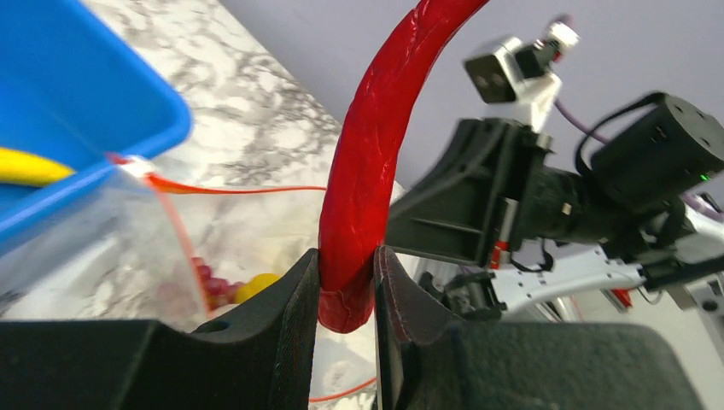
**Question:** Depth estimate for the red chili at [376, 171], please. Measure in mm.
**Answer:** 133 mm

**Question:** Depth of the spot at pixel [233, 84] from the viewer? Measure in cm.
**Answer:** 61.1 cm

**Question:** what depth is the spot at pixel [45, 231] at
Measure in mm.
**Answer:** 346 mm

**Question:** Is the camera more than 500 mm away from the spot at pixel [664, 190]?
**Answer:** Nope

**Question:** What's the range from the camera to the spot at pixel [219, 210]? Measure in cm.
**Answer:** 48.1 cm

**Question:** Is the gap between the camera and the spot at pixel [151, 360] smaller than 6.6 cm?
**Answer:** Yep

